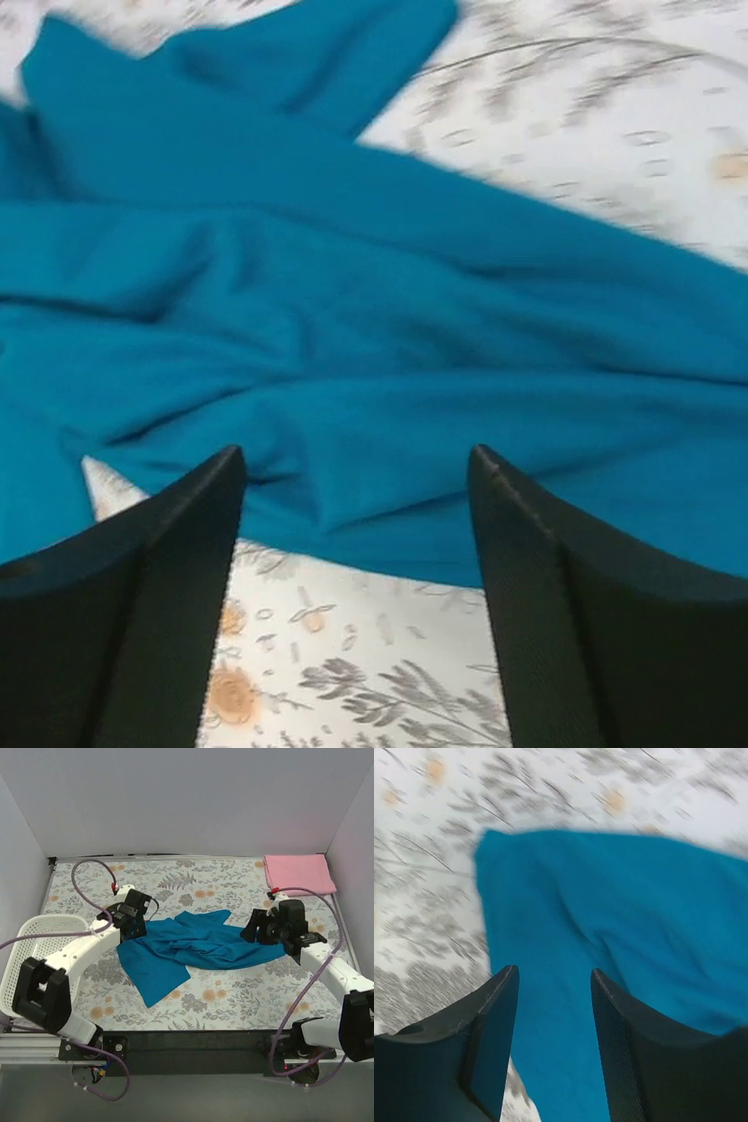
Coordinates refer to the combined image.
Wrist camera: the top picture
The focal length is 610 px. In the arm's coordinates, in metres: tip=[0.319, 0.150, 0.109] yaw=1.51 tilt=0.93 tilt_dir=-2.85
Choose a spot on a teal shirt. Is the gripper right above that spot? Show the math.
Teal shirt: pixel (360, 312)
Going straight down, the gripper lands at: (461, 428)
Offset right in the image ≈ -0.042 m
Offset up in the image ≈ 0.047 m
Image right, in the arm's axes = (cos(yaw), sin(yaw)) = (cos(1.51), sin(1.51)) = (0.061, 0.998)
Image up, in the arm's axes = (-sin(yaw), cos(yaw)) = (-0.998, 0.061)
Move = offset right × image right + offset up × image up = -0.042 × (0.061, 0.998) + 0.047 × (-0.998, 0.061) = (-0.049, -0.039) m
New position = tip + move = (0.319, 0.150) + (-0.049, -0.039) = (0.270, 0.111) m
Distance to move = √((-0.049)² + (-0.039)²) = 0.063 m
Lined up (within 0.02 m)? 0.063 ≥ 0.02, so no
